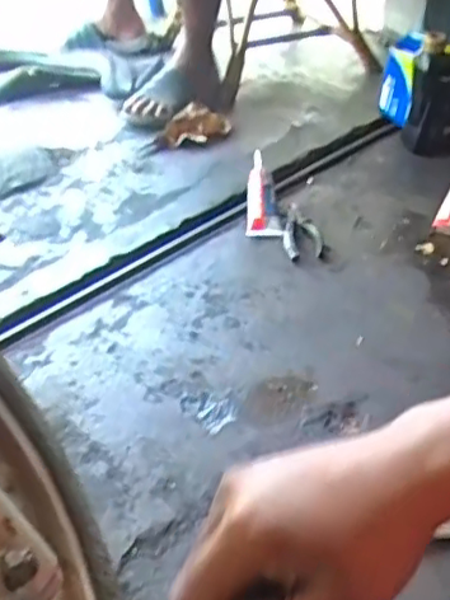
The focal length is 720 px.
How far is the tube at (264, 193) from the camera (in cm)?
126.4
